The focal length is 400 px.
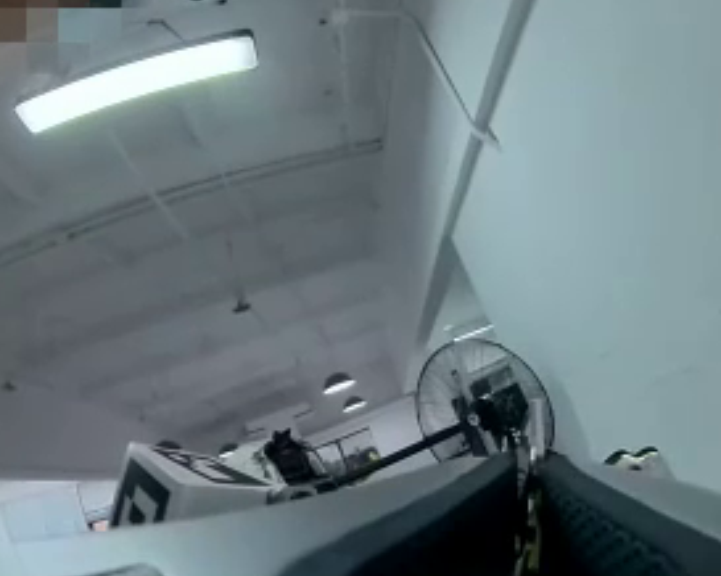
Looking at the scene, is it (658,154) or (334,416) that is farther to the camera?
(334,416)

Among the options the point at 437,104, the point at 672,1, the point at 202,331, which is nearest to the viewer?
the point at 672,1

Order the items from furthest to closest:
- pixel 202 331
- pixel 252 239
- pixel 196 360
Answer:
pixel 196 360 > pixel 202 331 > pixel 252 239

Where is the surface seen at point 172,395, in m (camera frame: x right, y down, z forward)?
(-2.882, 1.578, 6.329)

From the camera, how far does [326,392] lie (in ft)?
21.865

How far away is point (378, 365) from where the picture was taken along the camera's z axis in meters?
6.362

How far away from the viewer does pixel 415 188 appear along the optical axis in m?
2.758

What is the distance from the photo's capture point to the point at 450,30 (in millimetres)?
1528

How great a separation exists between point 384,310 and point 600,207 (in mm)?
4873

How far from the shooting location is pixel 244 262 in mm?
4486

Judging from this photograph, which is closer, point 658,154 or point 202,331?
point 658,154

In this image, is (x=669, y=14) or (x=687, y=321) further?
(x=687, y=321)

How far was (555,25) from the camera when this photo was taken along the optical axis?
947 mm

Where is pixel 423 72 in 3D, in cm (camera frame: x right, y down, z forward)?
(27.2, -114.3, 198.6)

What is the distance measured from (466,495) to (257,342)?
6186 millimetres

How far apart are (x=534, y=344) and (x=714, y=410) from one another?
3.440 ft

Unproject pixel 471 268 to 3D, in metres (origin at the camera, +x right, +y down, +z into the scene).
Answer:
(0.656, -0.119, 2.378)

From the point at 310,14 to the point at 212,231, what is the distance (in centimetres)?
221.1

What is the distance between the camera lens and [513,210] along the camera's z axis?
1581 millimetres

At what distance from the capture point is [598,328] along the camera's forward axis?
1.212 meters

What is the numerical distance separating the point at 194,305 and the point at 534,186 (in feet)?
14.202

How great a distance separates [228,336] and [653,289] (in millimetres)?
5485

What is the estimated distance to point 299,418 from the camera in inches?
272.05
